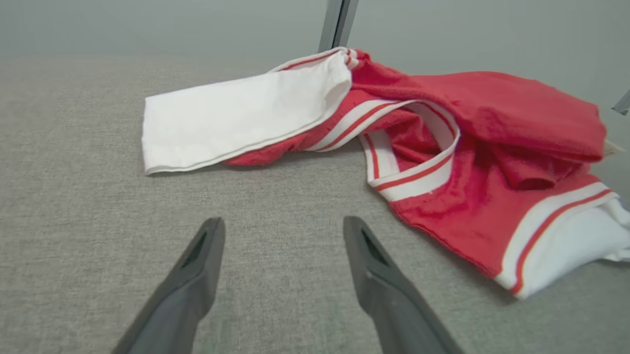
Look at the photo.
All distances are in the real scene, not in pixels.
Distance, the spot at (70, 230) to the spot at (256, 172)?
10.3 centimetres

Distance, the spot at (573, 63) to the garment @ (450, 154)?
98.2 centimetres

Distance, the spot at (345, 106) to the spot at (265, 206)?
8.4 centimetres

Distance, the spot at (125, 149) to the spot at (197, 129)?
4.7 centimetres

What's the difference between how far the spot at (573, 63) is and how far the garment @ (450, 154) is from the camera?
68.6 centimetres

